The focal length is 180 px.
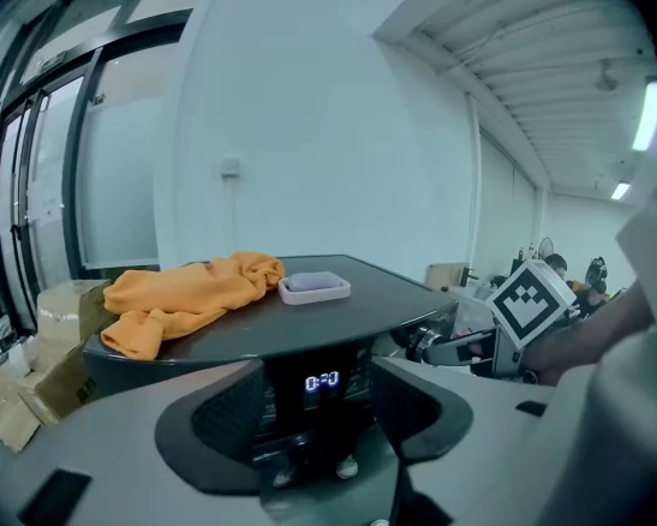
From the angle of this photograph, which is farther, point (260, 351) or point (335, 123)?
point (335, 123)

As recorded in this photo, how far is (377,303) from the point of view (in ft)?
0.970

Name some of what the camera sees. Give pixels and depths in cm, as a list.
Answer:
- lit display (322, 383): 19.1 cm

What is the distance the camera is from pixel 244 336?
0.617ft

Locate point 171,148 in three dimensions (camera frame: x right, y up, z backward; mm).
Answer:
(-729, 554, -599)

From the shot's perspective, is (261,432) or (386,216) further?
(386,216)

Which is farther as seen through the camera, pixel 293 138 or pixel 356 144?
pixel 356 144

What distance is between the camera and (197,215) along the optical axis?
72.7cm

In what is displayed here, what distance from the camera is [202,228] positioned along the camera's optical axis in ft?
2.453

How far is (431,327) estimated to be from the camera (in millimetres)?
266

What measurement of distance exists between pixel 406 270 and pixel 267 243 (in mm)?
972

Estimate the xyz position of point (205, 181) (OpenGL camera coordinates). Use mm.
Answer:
(-569, 389, -710)

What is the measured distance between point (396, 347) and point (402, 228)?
1.083m

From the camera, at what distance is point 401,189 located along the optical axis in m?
1.105

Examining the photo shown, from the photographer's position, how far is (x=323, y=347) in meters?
0.186

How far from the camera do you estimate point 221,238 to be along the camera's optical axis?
0.791 meters

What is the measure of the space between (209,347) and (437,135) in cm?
175.5

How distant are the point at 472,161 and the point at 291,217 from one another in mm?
1771
